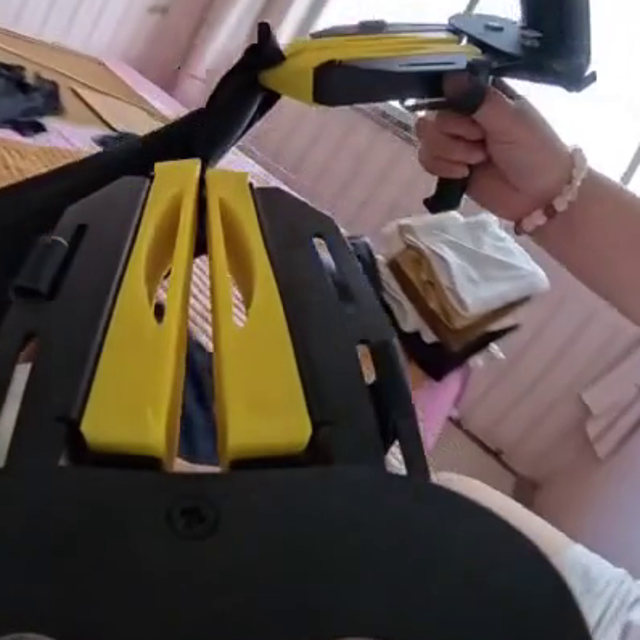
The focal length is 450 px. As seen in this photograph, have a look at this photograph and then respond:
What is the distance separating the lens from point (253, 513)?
0.057 metres

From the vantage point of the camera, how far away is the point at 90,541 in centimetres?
5.0

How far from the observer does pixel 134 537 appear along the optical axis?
5.2 centimetres

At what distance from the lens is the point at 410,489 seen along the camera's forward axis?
0.207ft

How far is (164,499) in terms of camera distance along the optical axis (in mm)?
56

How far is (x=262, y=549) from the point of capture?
5.5cm
